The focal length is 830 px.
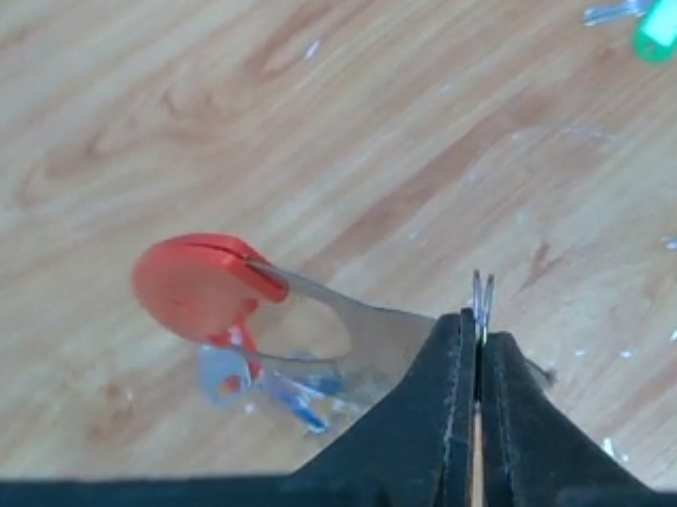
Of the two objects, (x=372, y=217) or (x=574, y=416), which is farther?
(x=372, y=217)

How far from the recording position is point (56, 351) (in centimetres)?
38.4

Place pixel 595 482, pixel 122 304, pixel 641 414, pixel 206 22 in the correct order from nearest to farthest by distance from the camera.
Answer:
1. pixel 595 482
2. pixel 641 414
3. pixel 122 304
4. pixel 206 22

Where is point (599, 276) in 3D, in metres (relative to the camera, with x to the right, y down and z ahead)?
(0.120, 0.011, 0.370)

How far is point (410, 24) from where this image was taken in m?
0.403

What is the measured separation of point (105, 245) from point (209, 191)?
0.167 ft

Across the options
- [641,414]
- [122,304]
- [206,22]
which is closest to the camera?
[641,414]

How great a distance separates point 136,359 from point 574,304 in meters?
0.195

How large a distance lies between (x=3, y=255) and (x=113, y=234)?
0.048 metres

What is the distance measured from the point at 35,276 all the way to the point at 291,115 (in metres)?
0.134

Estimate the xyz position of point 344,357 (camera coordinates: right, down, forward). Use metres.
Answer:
(0.004, 0.046, 0.371)

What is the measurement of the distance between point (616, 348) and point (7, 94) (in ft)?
0.997

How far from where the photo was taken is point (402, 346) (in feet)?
1.201

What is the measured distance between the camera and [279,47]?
406mm

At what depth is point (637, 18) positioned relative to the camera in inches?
15.54

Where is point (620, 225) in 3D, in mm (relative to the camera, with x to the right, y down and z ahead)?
(132, -13, 374)

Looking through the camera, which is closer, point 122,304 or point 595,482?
point 595,482

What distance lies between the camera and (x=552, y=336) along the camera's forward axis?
36.7 centimetres

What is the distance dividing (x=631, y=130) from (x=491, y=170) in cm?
7.2

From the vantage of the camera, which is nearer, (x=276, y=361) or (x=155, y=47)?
(x=276, y=361)

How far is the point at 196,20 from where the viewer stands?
41.2cm

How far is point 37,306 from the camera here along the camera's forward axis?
389 millimetres

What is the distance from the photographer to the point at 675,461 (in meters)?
0.351
